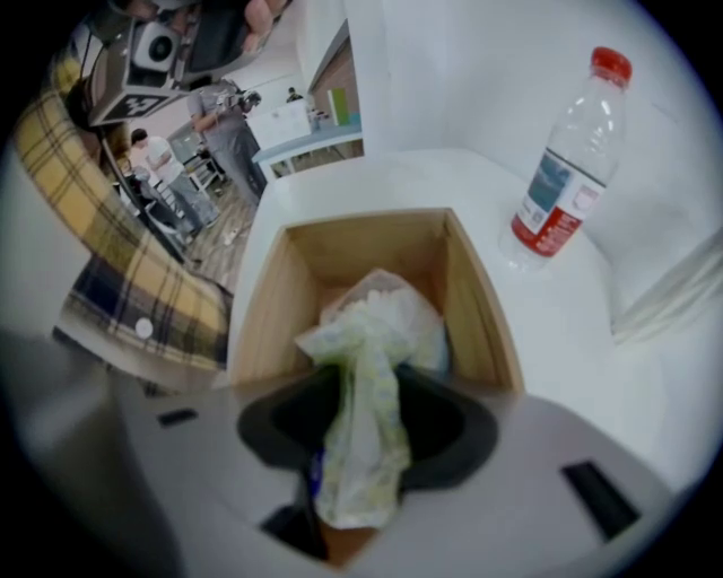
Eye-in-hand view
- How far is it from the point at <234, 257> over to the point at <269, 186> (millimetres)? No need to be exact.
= 1718
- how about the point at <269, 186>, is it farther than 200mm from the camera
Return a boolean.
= True
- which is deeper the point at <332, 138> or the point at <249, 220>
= point at <249, 220>
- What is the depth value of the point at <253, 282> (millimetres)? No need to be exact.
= 193
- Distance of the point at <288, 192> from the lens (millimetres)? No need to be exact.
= 321
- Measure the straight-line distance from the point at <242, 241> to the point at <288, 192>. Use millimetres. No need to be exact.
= 1974
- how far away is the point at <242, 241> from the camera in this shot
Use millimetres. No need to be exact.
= 1762
